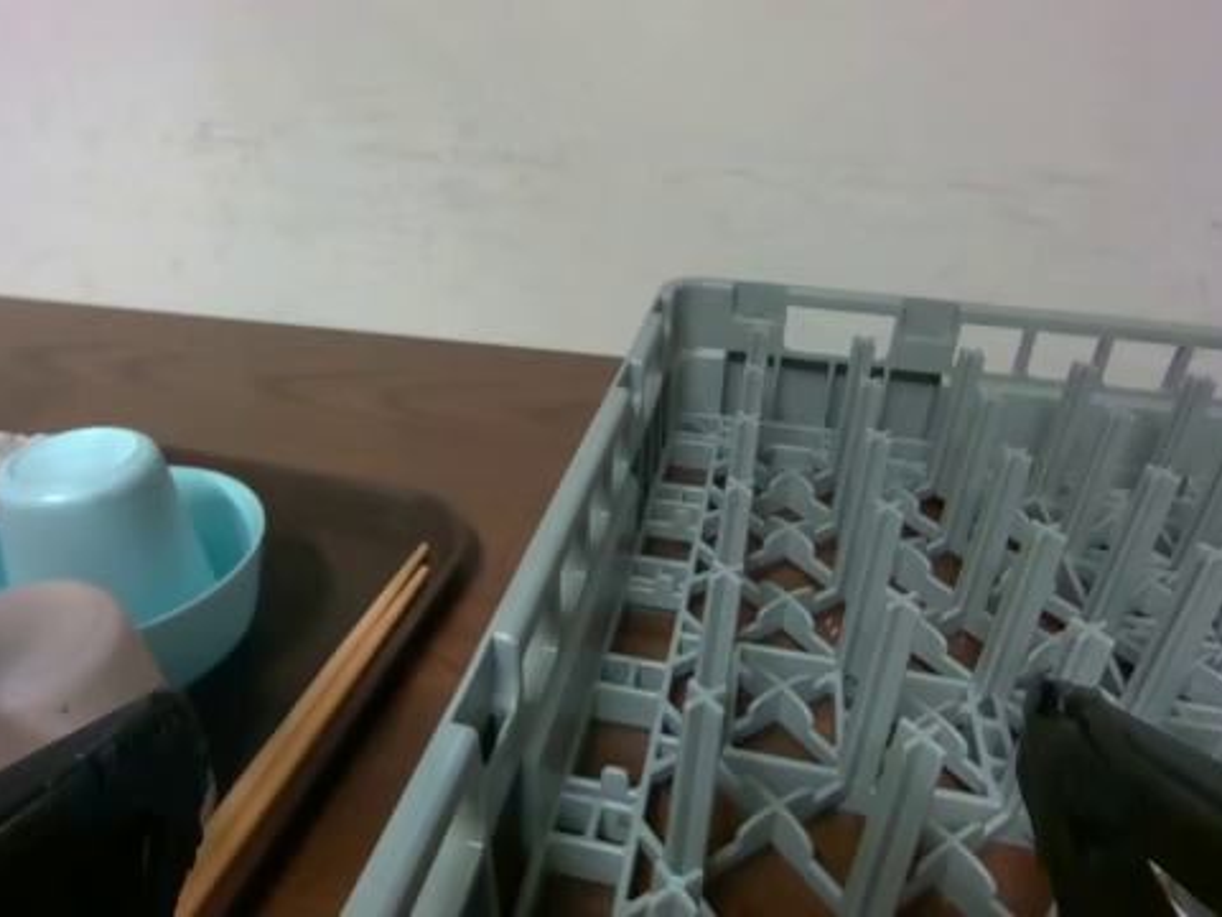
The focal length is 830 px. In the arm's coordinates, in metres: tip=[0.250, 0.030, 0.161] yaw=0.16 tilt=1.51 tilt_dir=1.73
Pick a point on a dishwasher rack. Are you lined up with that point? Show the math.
Dishwasher rack: at (935, 510)
Where the gripper would land, going straight down: below the picture
Error right in the picture ≈ 0.184 m
Error up in the picture ≈ 0.313 m
Picture right, in the arm's axes = (cos(yaw), sin(yaw)) = (cos(0.16), sin(0.16)) = (0.987, 0.159)
Picture up, in the arm's axes = (-sin(yaw), cos(yaw)) = (-0.159, 0.987)
Move = error right × picture right + error up × picture up = 0.184 × (0.987, 0.159) + 0.313 × (-0.159, 0.987) = (0.132, 0.338) m
Goal = tip + move = (0.250, 0.030) + (0.132, 0.338) = (0.382, 0.368) m
Distance to move = √(0.132² + 0.338²) = 0.363 m
Lined up (within 0.02 m)? 0.363 ≥ 0.02, so no
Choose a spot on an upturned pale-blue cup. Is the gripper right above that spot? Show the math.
Upturned pale-blue cup: at (90, 510)
Where the gripper would land, going straight down: below the picture
Error right in the picture ≈ -0.175 m
Error up in the picture ≈ 0.175 m
Picture right, in the arm's axes = (cos(yaw), sin(yaw)) = (cos(0.16), sin(0.16)) = (0.987, 0.159)
Picture up, in the arm's axes = (-sin(yaw), cos(yaw)) = (-0.159, 0.987)
Move = error right × picture right + error up × picture up = -0.175 × (0.987, 0.159) + 0.175 × (-0.159, 0.987) = (-0.201, 0.145) m
Goal = tip + move = (0.250, 0.030) + (-0.201, 0.145) = (0.049, 0.175) m
Distance to move = √((-0.201)² + 0.145²) = 0.248 m
Lined up (within 0.02 m)? 0.248 ≥ 0.02, so no
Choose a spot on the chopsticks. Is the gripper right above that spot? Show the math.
Chopsticks: at (337, 689)
Where the gripper would land, going straight down: below the picture
Error right in the picture ≈ -0.094 m
Error up in the picture ≈ 0.162 m
Picture right, in the arm's axes = (cos(yaw), sin(yaw)) = (cos(0.16), sin(0.16)) = (0.987, 0.159)
Picture up, in the arm's axes = (-sin(yaw), cos(yaw)) = (-0.159, 0.987)
Move = error right × picture right + error up × picture up = -0.094 × (0.987, 0.159) + 0.162 × (-0.159, 0.987) = (-0.119, 0.145) m
Goal = tip + move = (0.250, 0.030) + (-0.119, 0.145) = (0.131, 0.175) m
Distance to move = √((-0.119)² + 0.145²) = 0.188 m
Lined up (within 0.02 m)? 0.188 ≥ 0.02, so no
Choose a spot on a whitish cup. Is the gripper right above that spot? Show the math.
Whitish cup: at (6, 676)
Where the gripper would land, going straight down: below the picture
Error right in the picture ≈ -0.152 m
Error up in the picture ≈ 0.092 m
Picture right, in the arm's axes = (cos(yaw), sin(yaw)) = (cos(0.16), sin(0.16)) = (0.987, 0.159)
Picture up, in the arm's axes = (-sin(yaw), cos(yaw)) = (-0.159, 0.987)
Move = error right × picture right + error up × picture up = -0.152 × (0.987, 0.159) + 0.092 × (-0.159, 0.987) = (-0.165, 0.067) m
Goal = tip + move = (0.250, 0.030) + (-0.165, 0.067) = (0.085, 0.097) m
Distance to move = √((-0.165)² + 0.067²) = 0.178 m
Lined up (within 0.02 m)? 0.178 ≥ 0.02, so no
